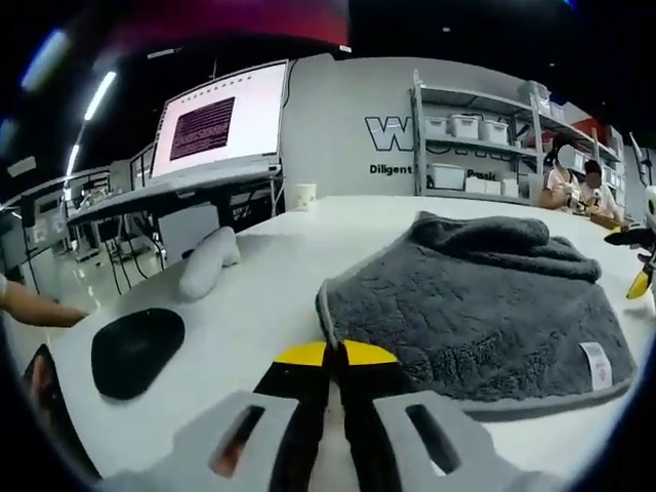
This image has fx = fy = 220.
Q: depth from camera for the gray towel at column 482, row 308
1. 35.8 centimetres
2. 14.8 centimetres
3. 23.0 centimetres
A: 2. 14.8 centimetres
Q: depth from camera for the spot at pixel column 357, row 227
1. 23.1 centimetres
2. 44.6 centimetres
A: 2. 44.6 centimetres
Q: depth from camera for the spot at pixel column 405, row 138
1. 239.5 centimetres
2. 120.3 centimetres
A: 1. 239.5 centimetres
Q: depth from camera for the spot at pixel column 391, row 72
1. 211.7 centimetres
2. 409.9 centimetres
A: 1. 211.7 centimetres
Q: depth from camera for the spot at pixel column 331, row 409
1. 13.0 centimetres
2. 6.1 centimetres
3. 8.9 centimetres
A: 3. 8.9 centimetres
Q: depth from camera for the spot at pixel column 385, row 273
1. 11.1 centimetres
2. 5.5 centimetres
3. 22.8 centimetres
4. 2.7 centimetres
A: 3. 22.8 centimetres
